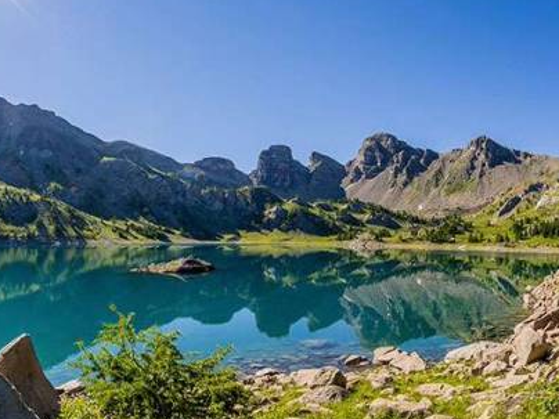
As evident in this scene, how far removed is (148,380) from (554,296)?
132ft

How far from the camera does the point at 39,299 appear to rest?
77.3 metres

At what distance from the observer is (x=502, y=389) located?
64.9 feet

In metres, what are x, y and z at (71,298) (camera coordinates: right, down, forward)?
(-28.88, 12.35, 78.19)

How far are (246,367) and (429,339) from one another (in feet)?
56.6

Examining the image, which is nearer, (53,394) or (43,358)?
(53,394)

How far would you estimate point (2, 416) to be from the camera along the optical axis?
11.3 m

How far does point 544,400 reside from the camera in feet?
52.3

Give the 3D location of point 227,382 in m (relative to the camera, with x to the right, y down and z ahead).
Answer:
(-2.08, 6.94, 22.50)

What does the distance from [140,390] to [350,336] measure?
31850 mm

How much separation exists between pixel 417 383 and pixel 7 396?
57.4 feet

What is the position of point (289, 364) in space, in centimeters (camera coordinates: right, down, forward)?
(69, 1047, 3799)

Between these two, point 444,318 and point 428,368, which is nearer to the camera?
point 428,368

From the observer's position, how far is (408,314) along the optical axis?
6306cm

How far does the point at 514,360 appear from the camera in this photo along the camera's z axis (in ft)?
78.6

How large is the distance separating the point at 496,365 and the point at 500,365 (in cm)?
19

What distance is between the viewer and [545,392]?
1689cm

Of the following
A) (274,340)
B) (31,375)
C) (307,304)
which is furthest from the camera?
(307,304)

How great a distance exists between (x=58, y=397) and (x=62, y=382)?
46.1 feet

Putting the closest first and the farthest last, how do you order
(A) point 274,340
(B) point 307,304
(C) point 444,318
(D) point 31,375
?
1. (D) point 31,375
2. (A) point 274,340
3. (C) point 444,318
4. (B) point 307,304

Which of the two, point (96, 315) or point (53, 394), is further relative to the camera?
point (96, 315)

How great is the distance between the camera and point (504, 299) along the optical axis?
71.1 meters

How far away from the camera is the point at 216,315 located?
6469 cm
